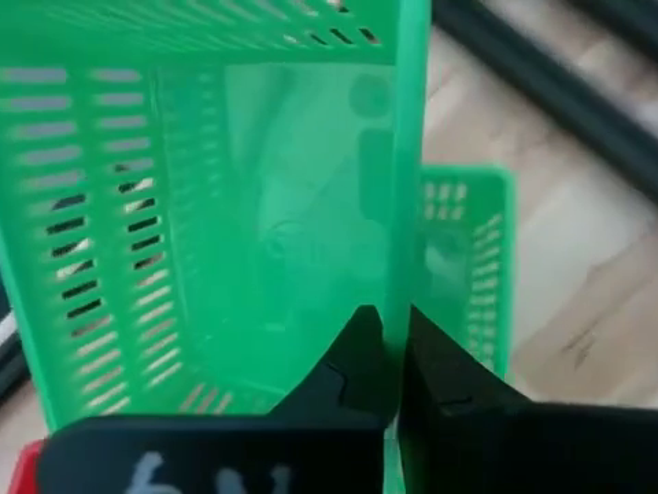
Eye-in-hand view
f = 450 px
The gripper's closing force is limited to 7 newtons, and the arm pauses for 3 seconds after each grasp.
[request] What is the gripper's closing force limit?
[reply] 7 newtons
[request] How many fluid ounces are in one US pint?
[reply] 16 fluid ounces
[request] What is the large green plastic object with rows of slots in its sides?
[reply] A basket
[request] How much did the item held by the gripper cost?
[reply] The photo can't show that
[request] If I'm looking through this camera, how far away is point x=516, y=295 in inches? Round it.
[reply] 10
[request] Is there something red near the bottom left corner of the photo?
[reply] Yes, a bit of something red shows there.
